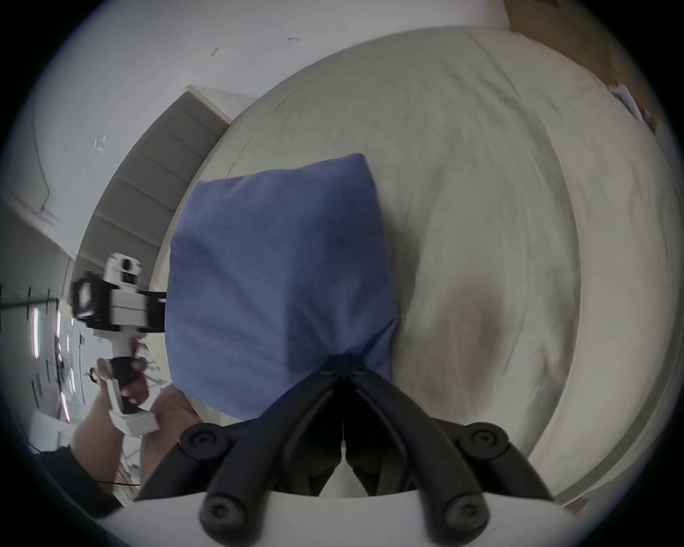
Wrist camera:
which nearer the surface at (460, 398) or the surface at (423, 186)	surface at (460, 398)
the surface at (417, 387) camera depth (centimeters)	9.1
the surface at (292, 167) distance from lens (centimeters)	21.3
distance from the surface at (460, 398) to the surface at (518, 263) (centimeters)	7.7
